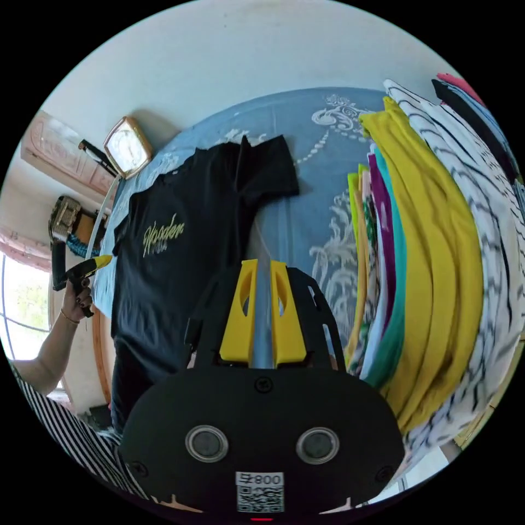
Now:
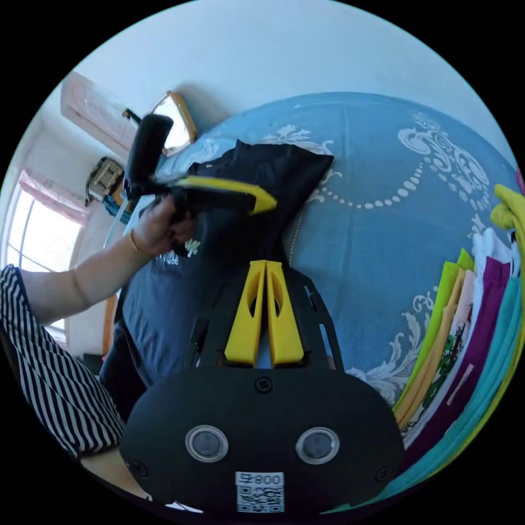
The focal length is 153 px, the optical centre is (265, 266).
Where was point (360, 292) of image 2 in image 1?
[298, 207]
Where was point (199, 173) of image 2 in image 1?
[166, 180]
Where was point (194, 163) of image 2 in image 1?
[160, 175]
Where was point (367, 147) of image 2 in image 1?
[289, 131]
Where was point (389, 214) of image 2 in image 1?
[306, 164]
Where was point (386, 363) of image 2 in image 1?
[333, 238]
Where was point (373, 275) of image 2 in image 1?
[303, 196]
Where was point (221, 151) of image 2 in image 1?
[182, 159]
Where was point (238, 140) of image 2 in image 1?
[196, 148]
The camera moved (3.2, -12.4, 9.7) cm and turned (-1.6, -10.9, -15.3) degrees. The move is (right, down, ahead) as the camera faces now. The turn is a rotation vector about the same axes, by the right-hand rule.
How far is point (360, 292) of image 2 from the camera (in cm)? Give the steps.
In image 1: (298, 207)
Lens distortion: too large to triangulate
Depth ~ 15.8 cm
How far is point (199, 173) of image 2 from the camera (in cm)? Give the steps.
In image 1: (166, 180)
Lens distortion: too large to triangulate
Depth ~ 43.8 cm
